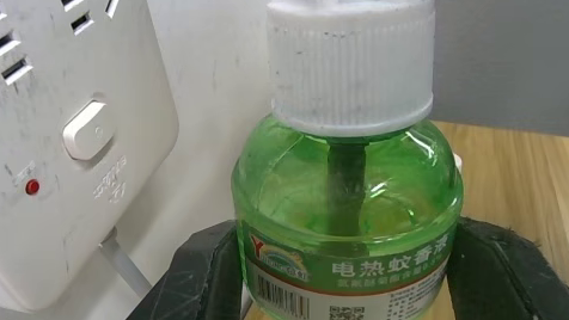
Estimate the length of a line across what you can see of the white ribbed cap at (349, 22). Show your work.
Physical span: about 2.4 cm
Edges: (268, 22), (434, 22)
Span in pixels = 434 - 268 = 166 px
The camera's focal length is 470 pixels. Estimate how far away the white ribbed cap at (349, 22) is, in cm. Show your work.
Depth = focal length * physical span / span in pixels = 470 * 2.4 / 166 = 6.8 cm
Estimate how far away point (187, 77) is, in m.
0.23
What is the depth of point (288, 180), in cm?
8.0
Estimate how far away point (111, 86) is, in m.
0.14
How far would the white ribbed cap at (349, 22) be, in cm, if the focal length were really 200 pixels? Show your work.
Depth = focal length * physical span / span in pixels = 200 * 2.4 / 166 = 2.9 cm
